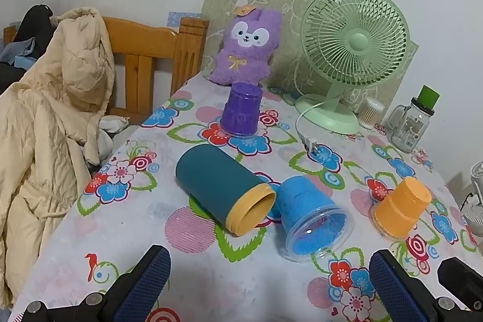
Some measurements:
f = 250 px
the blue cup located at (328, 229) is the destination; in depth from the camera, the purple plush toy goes closer
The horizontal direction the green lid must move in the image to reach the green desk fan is left.
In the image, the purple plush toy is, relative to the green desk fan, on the left.
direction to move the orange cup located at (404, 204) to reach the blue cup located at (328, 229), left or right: left
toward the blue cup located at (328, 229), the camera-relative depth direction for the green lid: closer
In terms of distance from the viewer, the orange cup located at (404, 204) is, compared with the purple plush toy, closer.
